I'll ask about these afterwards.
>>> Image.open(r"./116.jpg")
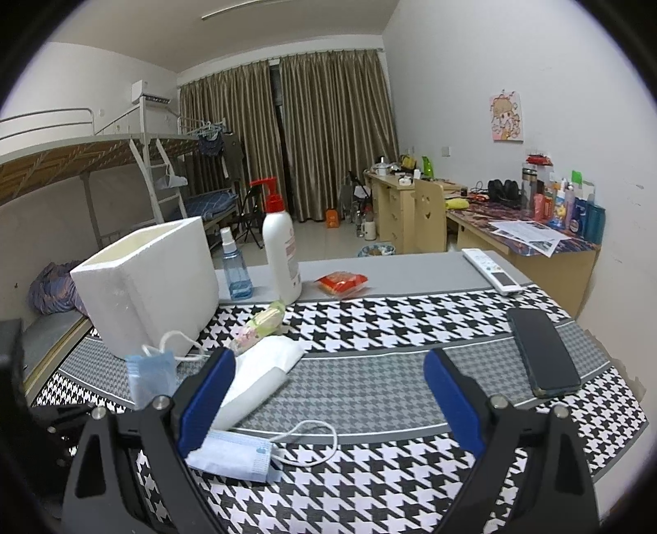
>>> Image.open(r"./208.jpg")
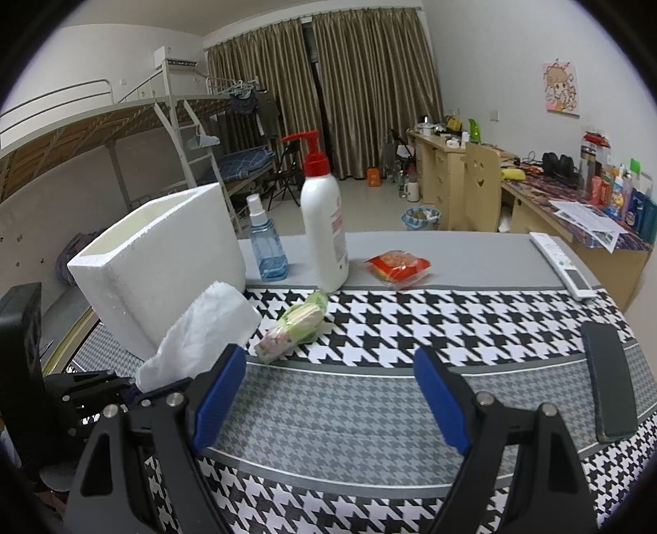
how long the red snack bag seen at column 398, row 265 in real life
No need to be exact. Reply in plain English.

Lengthwise, the red snack bag seen at column 398, row 265 comes in at around 9 centimeters.

